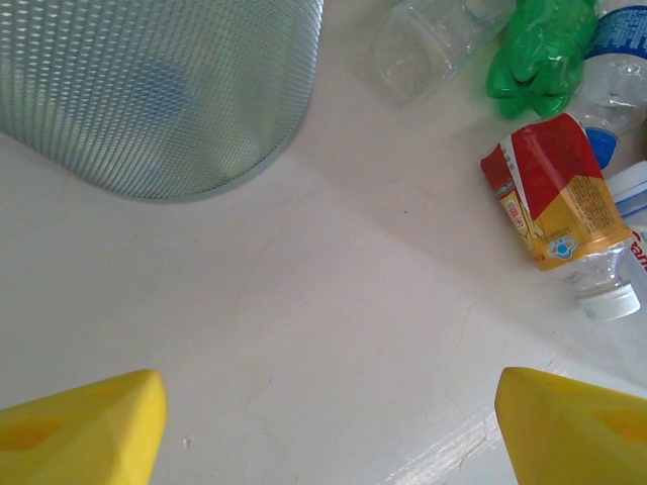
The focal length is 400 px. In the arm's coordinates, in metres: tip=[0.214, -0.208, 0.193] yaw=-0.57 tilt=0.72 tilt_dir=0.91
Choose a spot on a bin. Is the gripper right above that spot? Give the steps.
Bin: at (162, 91)
Where the gripper would land: (311, 365)
Offset right in the picture ≈ -0.065 m
Offset up in the picture ≈ 0.112 m
Picture right, in the arm's axes = (cos(yaw), sin(yaw)) = (cos(-0.57), sin(-0.57)) = (0.842, -0.540)
Picture up, in the arm's axes = (-sin(yaw), cos(yaw)) = (0.540, 0.842)
Move = offset right × picture right + offset up × picture up = -0.065 × (0.842, -0.540) + 0.112 × (0.540, 0.842) = (0.006, 0.129) m
Goal = tip + move = (0.214, -0.208) + (0.006, 0.129) = (0.220, -0.079) m
Length of the move = √(0.006² + 0.129²) = 0.129 m
Lined up (within 0.02 m)? 0.129 ≥ 0.02, so no
